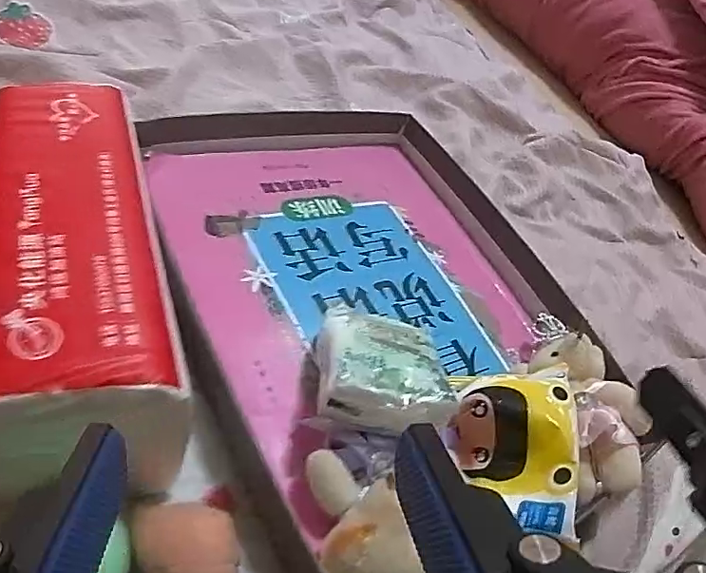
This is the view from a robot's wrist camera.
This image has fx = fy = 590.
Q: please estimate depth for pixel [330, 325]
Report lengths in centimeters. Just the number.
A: 27.1
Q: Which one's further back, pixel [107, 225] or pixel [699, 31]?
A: pixel [699, 31]
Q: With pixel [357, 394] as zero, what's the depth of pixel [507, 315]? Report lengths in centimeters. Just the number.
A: 14.0
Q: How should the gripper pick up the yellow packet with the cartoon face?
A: Grip its sides gently, without squashing it.
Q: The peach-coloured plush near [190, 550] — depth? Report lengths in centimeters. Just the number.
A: 18.6
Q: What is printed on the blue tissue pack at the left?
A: The pack is red, with white writing.
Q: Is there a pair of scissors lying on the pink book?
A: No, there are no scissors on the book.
